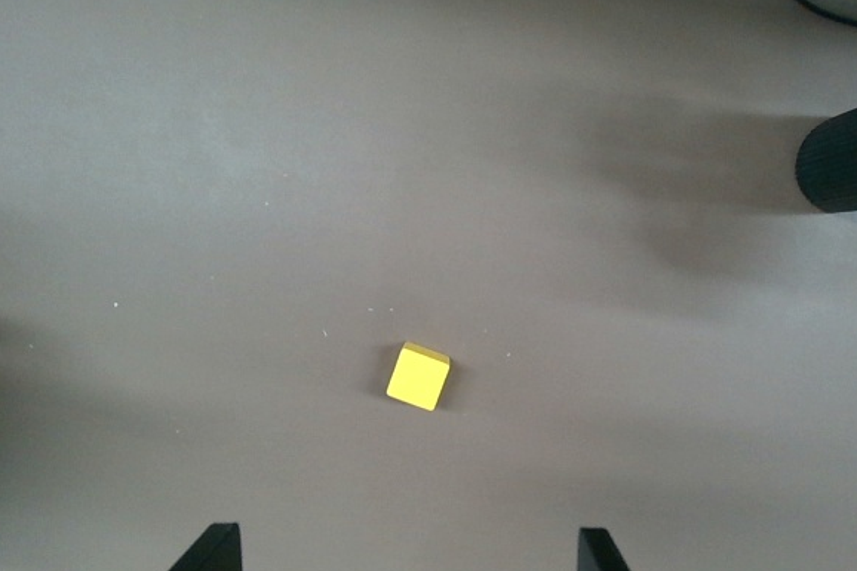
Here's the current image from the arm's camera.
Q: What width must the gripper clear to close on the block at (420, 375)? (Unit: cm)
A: 5.0 centimetres
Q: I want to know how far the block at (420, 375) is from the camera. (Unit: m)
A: 0.557 metres
